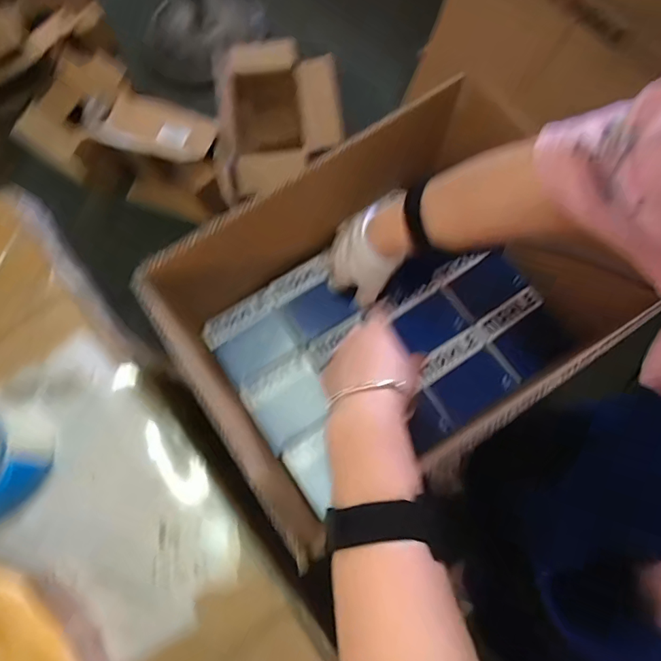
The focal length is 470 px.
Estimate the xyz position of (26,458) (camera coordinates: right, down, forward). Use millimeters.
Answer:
(-290, 122, 445)

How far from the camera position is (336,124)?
1.28 m

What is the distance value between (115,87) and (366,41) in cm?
77.5

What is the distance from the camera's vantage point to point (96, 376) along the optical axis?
50.1 centimetres

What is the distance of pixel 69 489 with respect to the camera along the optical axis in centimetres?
46.0

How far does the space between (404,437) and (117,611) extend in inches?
13.55

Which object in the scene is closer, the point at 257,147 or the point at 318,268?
the point at 318,268

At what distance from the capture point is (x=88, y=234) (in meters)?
1.54

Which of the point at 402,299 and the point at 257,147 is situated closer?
the point at 402,299

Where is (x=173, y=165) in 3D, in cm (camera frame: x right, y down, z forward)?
(-40.0, -42.1, 119.8)

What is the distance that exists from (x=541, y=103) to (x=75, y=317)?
4.351 feet

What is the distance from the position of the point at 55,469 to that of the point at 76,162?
3.371ft

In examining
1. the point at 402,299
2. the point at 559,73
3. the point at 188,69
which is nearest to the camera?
the point at 402,299

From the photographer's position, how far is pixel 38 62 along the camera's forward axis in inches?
51.47

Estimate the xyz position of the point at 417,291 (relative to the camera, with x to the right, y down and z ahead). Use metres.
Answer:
(0.116, -0.052, 0.626)

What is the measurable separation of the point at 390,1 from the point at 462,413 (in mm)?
1274

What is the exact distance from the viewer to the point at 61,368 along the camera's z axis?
494 mm

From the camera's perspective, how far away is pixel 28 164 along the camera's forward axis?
1.43m

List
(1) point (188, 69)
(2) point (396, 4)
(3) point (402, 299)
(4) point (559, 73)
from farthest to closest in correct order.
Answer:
(1) point (188, 69) → (2) point (396, 4) → (4) point (559, 73) → (3) point (402, 299)

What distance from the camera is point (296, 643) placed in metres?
0.42

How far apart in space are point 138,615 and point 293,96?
126.3 centimetres

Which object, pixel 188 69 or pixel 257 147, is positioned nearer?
pixel 257 147

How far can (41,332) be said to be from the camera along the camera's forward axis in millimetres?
501
